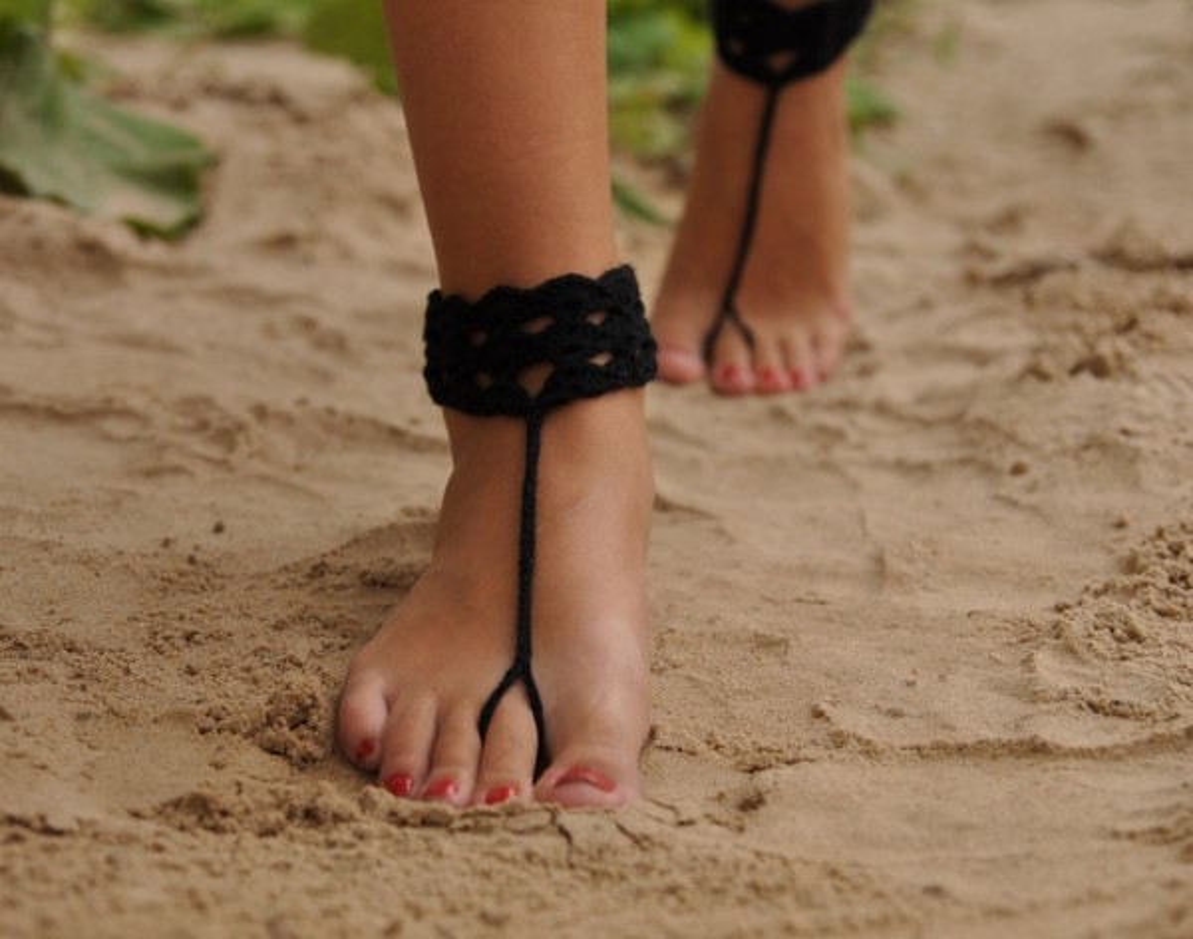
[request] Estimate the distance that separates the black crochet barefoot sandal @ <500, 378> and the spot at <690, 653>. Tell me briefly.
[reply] ~10.4 cm
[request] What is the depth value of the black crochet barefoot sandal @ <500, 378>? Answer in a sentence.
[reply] I'd say 73.2 cm.
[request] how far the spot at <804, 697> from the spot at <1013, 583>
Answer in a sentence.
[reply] It comes to 10.2 cm.
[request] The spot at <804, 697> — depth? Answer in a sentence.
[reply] It's about 72.1 cm away.
